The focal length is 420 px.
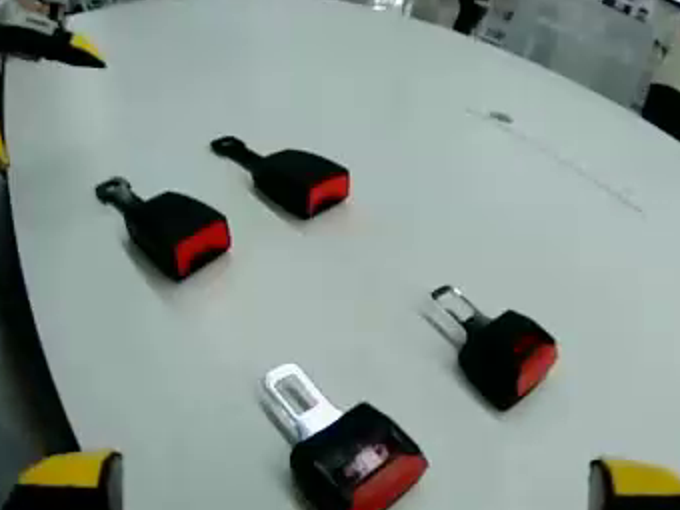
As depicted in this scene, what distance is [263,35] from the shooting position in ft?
2.589

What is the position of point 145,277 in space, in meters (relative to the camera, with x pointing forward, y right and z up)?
(0.259, -0.129, -0.013)

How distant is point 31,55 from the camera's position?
265 millimetres

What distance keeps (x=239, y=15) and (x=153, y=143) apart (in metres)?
0.787

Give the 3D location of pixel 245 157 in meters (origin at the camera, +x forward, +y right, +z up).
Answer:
(0.376, -0.087, 0.091)

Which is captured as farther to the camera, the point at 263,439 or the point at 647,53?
the point at 647,53

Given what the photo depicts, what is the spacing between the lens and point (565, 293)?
0.982 feet

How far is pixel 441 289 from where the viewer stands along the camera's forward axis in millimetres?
277

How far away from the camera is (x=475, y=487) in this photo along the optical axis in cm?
18.1

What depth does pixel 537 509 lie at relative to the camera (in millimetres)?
173

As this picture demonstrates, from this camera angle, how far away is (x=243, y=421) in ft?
0.645

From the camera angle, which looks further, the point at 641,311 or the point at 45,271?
the point at 641,311

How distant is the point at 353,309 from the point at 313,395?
6.8 cm

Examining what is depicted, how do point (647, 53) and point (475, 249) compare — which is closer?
point (475, 249)

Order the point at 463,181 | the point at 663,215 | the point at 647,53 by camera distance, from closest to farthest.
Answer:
the point at 463,181, the point at 663,215, the point at 647,53

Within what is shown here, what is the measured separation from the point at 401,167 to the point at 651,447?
1.072 feet

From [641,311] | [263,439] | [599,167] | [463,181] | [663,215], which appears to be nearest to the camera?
[263,439]

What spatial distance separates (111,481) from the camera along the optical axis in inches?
3.24

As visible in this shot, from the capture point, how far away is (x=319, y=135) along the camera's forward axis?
1.434ft

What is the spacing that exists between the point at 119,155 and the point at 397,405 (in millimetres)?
348

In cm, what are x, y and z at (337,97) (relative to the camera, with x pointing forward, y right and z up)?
(53.4, -0.4, 20.9)

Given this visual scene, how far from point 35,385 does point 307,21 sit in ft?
3.287

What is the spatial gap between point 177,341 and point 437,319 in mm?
160
